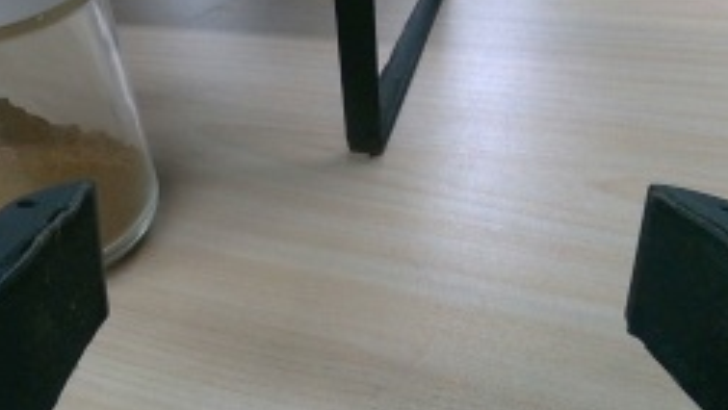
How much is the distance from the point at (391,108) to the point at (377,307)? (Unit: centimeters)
12 cm
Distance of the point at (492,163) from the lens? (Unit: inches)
11 in
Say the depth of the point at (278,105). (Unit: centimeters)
33 cm
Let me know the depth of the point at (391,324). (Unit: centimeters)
22 cm
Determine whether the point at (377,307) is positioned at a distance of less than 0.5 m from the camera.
Yep
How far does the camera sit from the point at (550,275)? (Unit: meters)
0.23 m
